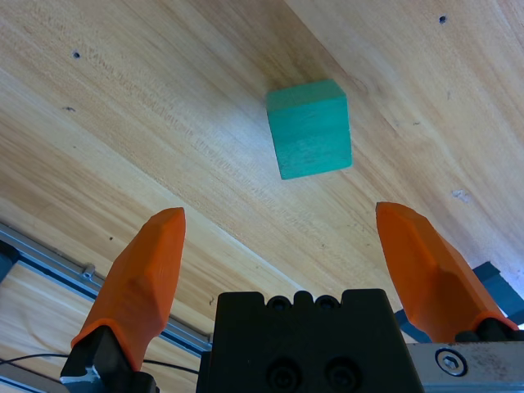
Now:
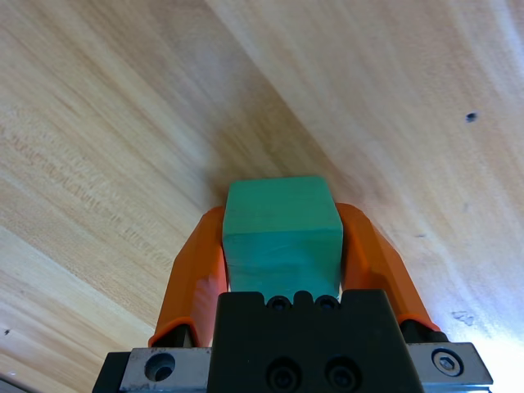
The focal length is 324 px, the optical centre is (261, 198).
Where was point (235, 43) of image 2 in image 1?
out of view
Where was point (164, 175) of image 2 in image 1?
[222, 92]
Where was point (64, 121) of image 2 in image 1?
[153, 58]
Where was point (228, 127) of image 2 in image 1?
[266, 49]
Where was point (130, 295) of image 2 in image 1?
[200, 198]
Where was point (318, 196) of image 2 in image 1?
[334, 87]
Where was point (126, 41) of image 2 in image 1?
out of view
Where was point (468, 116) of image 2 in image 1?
[440, 19]
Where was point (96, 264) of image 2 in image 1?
[175, 172]
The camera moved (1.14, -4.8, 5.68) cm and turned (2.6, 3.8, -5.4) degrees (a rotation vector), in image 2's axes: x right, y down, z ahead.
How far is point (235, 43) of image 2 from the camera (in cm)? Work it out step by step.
Same point in image 1: out of view, so can't triangulate
Depth ≈ 11.5 cm
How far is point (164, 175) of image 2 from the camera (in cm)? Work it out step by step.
Same point in image 1: (222, 92)
Lens distortion: small
Corrected for the turn = (222, 92) rotated by (-2.6, -3.8, 5.4) degrees = (210, 103)
Parallax in y = 103 − 175 = -72 px
Pixels from centre = 103 − 198 = -95 px
Depth = (focal length × move down − pixels from centre × move ahead) ÷ parallax = (324 × (-4.8) − (-95) × 5.68) ÷ (-72) = (-1555.2 − (-539.6)) ÷ (-72) = -1015.6 ÷ (-72) = 14.1 cm
